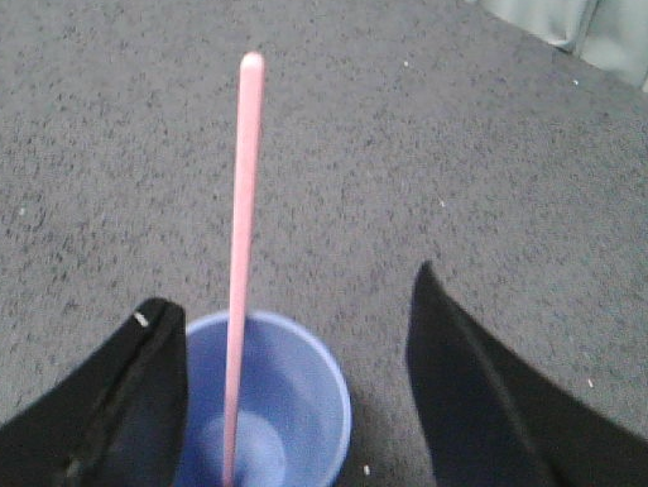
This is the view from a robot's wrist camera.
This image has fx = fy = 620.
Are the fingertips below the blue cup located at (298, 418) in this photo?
No.

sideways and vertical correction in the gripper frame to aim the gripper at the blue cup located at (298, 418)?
Move the gripper 0.4 cm to the right and 12.9 cm down.

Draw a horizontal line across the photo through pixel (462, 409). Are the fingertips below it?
No.

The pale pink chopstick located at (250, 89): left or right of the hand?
Left!

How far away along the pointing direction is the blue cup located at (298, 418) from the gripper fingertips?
12.3 cm ahead.

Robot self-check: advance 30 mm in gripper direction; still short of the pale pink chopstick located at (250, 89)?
Yes

